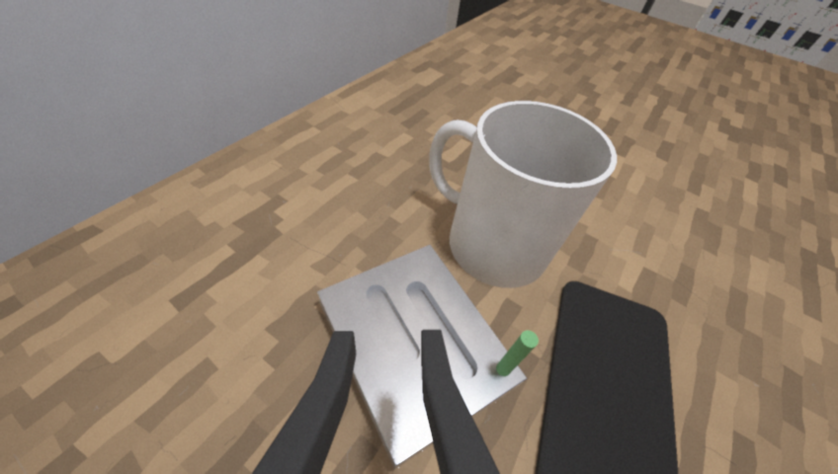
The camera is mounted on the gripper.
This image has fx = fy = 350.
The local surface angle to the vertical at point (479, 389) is 90°.
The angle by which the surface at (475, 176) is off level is 90°.
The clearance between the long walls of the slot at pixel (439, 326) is 15 mm.
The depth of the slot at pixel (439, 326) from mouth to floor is 10 mm.
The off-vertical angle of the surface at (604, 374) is 90°.
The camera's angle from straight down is 39°.
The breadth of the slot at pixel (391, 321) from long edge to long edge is 14 mm.
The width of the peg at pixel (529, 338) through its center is 9 mm.
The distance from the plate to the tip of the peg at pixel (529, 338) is 48 mm.
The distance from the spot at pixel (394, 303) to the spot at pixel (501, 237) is 84 mm.
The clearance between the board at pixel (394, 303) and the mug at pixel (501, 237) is 20 mm.
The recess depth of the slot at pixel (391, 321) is 6 mm.
